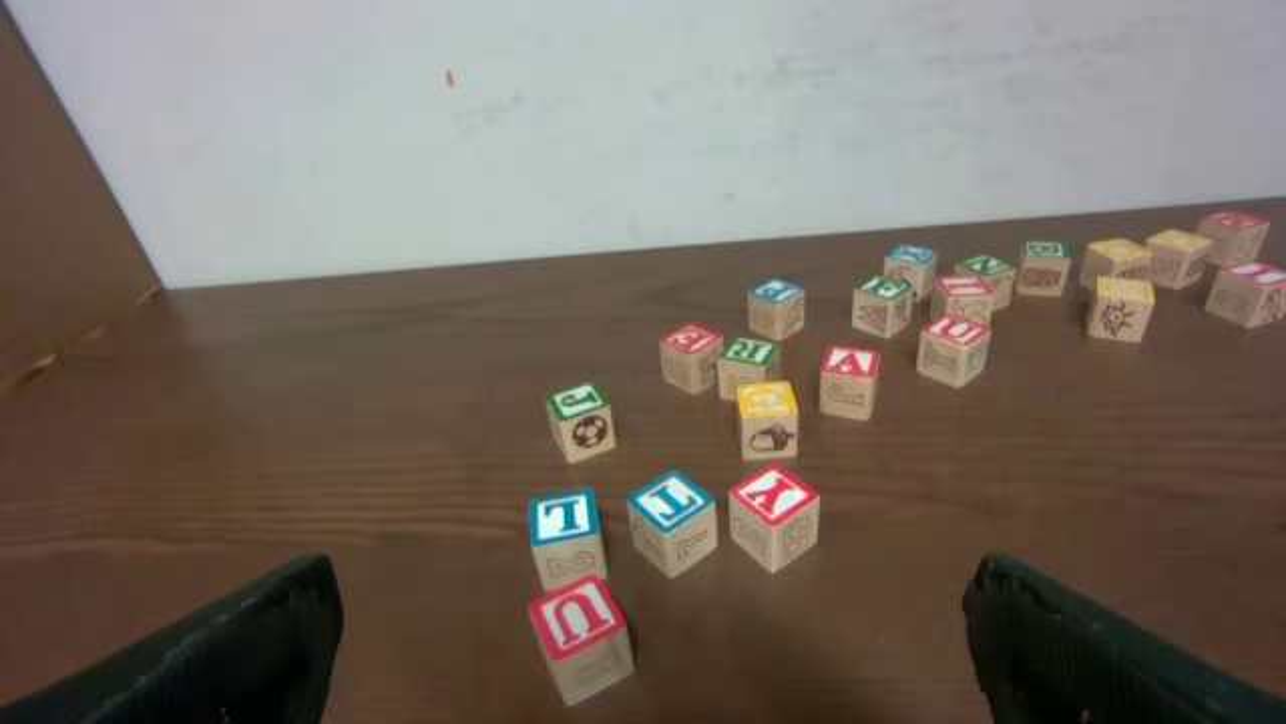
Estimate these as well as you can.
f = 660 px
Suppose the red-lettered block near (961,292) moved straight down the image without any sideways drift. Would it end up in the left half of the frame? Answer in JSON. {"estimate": "no"}
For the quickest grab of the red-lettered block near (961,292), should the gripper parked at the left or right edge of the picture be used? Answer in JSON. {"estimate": "right"}
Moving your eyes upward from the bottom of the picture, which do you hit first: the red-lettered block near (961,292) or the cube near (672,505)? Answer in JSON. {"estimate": "the cube"}
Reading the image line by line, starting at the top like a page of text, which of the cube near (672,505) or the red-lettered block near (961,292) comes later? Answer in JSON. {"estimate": "the cube"}
